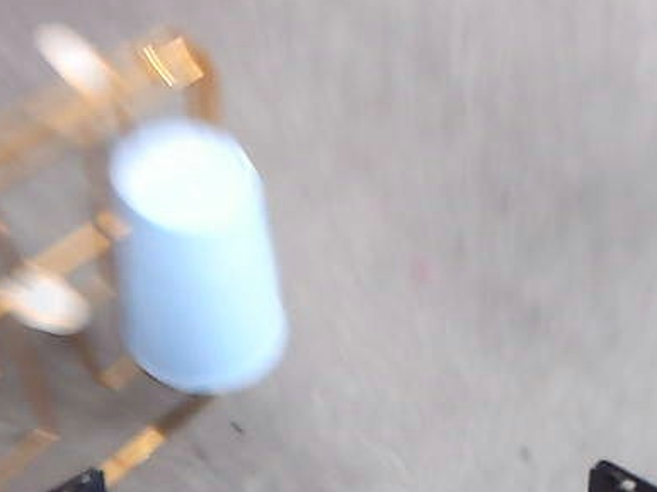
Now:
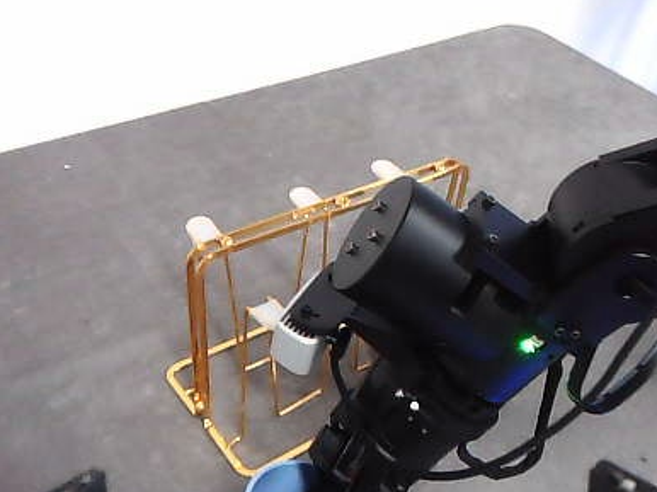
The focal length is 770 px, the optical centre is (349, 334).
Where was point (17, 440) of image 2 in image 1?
out of view
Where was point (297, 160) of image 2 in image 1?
[3, 7]
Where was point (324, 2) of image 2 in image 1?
out of view
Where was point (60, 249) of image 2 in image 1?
out of view
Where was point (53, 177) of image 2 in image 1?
out of view
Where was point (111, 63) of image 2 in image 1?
out of view
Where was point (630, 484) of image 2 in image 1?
on the gripper
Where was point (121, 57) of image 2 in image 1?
out of view
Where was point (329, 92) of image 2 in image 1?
out of view
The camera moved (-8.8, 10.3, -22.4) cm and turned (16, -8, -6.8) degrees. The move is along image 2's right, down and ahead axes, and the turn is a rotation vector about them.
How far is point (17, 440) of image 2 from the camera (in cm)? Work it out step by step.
Match in image 1: out of view, so can't triangulate
Depth by eye ~ 57.5 cm
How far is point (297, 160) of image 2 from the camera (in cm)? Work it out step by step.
Match in image 1: (3, 7)
Lens distortion: small
With the camera's turn undone = (3, 7) rotated by (-16, 8, 6.8) degrees = (170, 221)
Shift in x = 170 - 297 = -127 px
Pixels from centre = 170 - 349 = -179 px
Depth = (focal length * move right - pixels from centre * move ahead) / shift = (770 * (-8.8) - (-179) * (-22.4)) / (-127) = (-6776 - 4009.6) / (-127) = -10785.6 / (-127) = 84.9 cm
